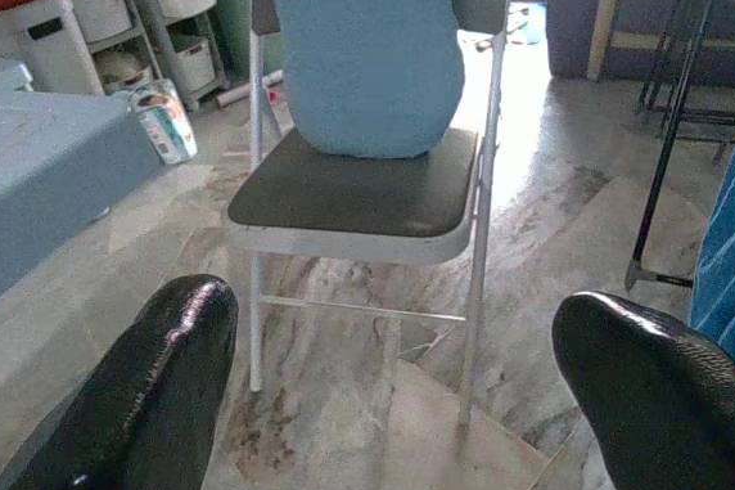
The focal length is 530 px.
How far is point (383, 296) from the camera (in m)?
1.188
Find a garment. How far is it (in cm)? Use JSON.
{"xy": [375, 75], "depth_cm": 79.5}
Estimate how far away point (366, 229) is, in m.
0.724
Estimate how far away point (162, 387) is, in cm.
6.7
